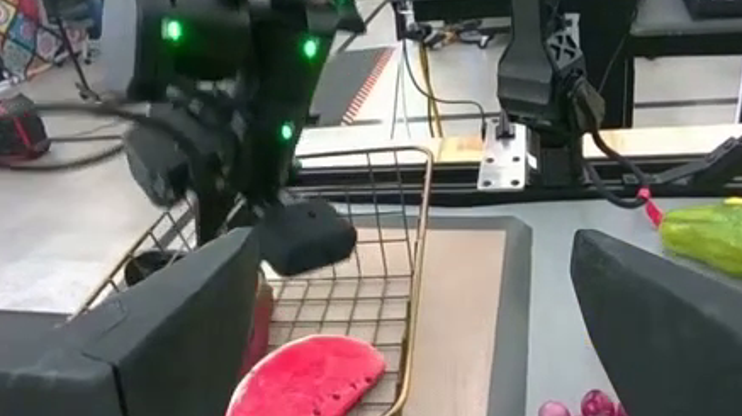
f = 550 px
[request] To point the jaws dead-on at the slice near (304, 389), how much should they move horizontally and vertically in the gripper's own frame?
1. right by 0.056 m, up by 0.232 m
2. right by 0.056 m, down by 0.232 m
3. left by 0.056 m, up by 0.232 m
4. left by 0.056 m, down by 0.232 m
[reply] 4. left by 0.056 m, down by 0.232 m
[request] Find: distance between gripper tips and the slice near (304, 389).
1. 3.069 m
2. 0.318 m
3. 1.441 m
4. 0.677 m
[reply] 2. 0.318 m
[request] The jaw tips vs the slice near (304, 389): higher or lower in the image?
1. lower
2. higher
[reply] 2. higher
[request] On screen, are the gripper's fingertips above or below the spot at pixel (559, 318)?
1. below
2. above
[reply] 2. above
